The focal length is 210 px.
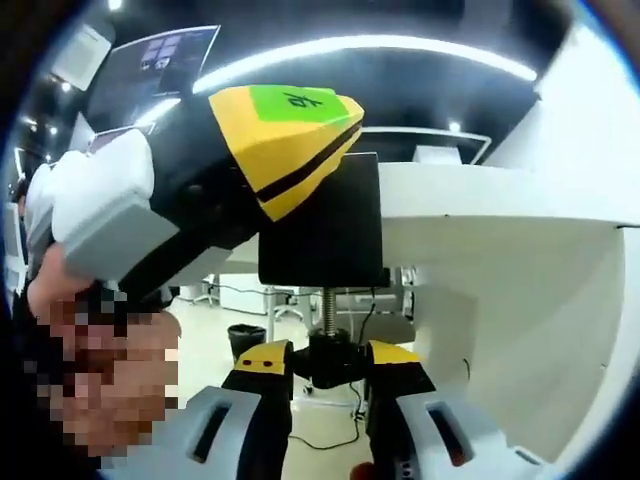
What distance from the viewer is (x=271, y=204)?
64mm

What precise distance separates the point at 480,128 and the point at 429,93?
1206mm

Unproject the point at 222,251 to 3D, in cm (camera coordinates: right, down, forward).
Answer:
(-4.2, 0.4, 7.4)

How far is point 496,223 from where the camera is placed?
81 millimetres

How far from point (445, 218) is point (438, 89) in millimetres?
3095

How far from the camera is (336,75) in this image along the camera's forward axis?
2.045m

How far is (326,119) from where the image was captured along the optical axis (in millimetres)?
48

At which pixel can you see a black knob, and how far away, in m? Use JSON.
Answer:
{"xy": [331, 348], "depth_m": 0.088}

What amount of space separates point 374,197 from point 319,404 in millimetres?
1153

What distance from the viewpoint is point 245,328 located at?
130.7 cm

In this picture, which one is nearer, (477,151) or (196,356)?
(196,356)

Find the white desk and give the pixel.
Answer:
(480, 231)

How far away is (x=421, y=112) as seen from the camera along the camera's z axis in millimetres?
2528

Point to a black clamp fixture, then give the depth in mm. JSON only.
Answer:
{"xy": [325, 225], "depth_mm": 79}

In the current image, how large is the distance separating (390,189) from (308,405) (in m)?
1.154

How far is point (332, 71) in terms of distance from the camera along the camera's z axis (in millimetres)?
1983

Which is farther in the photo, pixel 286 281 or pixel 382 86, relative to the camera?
pixel 382 86

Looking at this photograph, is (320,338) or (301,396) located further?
(301,396)

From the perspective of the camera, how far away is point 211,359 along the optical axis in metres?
1.284

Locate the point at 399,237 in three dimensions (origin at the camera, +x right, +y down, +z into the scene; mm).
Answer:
(36, -1, 108)

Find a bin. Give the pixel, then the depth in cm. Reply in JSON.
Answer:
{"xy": [242, 341], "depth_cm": 116.2}
